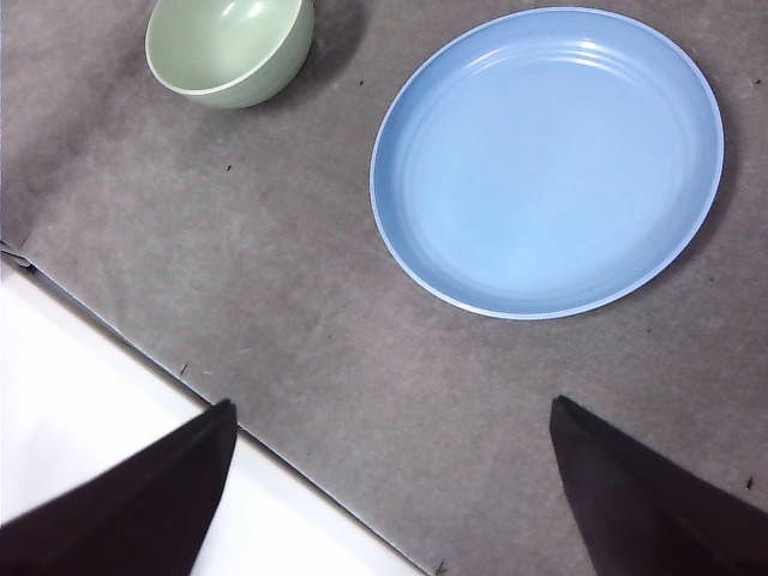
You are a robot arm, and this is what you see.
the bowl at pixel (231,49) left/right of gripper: Left
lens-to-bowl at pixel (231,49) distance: 45.7 cm
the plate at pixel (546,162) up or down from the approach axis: Up
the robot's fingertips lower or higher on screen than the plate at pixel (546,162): Lower
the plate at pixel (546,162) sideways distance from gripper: 9.4 cm to the right
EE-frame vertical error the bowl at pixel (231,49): 9.2 cm up
